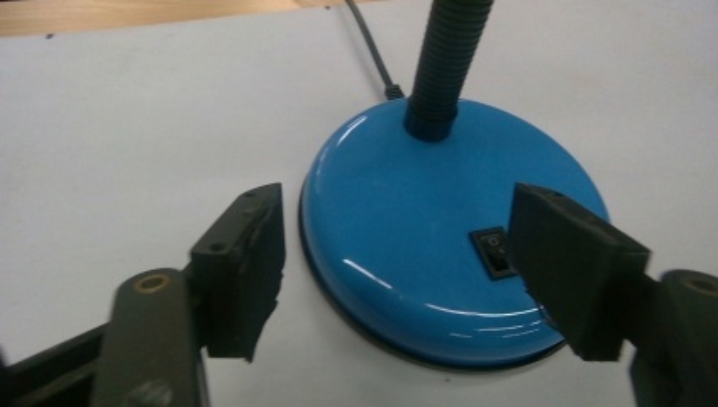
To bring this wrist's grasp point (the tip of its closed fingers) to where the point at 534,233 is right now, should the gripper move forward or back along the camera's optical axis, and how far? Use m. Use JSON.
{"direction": "back", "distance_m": 0.020}

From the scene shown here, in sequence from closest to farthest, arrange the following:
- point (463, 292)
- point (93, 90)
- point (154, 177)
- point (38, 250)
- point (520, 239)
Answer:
1. point (520, 239)
2. point (463, 292)
3. point (38, 250)
4. point (154, 177)
5. point (93, 90)

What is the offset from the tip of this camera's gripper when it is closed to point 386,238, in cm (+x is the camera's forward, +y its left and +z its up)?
(3.4, -0.1, -1.2)

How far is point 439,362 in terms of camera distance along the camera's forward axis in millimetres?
138

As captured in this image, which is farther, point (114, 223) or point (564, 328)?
point (114, 223)

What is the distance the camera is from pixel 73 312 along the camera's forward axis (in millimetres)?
144

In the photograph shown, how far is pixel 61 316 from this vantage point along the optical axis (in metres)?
0.143

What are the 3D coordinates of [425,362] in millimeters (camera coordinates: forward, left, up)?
(141, -26, -61)

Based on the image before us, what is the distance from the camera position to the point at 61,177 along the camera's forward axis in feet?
0.600

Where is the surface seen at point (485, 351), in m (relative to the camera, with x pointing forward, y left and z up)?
(0.130, -0.045, -0.053)

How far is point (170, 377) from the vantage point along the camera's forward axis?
45mm

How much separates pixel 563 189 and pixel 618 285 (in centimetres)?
10.8

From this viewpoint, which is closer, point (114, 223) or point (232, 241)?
point (232, 241)

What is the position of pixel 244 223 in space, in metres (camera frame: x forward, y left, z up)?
(0.076, 0.024, -0.004)

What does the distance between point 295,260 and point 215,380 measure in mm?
55

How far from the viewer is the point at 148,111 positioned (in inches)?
8.47

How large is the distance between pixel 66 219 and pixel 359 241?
5.45 inches

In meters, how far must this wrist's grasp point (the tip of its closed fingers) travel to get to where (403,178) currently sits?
0.054

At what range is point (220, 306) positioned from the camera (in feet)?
0.221

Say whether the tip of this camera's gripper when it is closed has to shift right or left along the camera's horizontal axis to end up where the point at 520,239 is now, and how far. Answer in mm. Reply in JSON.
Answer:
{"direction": "right", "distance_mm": 33}

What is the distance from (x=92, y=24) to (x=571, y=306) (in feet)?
1.116

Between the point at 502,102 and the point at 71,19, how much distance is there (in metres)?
0.313

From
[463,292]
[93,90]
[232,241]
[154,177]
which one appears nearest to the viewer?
[232,241]

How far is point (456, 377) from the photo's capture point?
138 millimetres

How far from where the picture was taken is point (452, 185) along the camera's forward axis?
16.2 cm

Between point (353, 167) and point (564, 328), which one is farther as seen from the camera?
point (353, 167)

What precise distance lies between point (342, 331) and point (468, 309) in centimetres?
5.0
